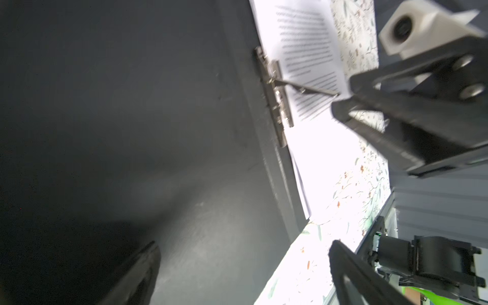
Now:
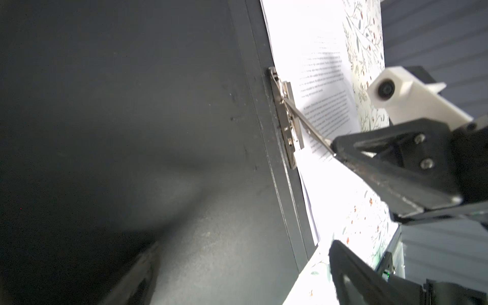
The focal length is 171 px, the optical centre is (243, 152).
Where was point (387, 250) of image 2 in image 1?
[380, 214]
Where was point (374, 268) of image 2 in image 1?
[366, 231]
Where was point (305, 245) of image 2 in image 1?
[296, 218]
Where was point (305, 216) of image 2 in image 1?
[296, 191]
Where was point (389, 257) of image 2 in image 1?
[382, 221]
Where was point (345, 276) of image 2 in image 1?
on the gripper
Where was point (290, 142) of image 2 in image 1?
[280, 121]
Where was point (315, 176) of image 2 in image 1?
[305, 151]
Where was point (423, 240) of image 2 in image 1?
[412, 203]
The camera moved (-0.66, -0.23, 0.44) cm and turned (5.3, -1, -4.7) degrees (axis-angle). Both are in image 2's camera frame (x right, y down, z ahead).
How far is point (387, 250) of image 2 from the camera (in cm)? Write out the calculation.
In image 1: (380, 214)
Lens distortion: small, but non-square pixels can throw off triangulation
Estimated depth ≈ 45.2 cm
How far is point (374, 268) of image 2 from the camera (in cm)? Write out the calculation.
In image 1: (366, 231)
Lens distortion: small, but non-square pixels can throw off triangulation
Estimated depth ≈ 36.5 cm
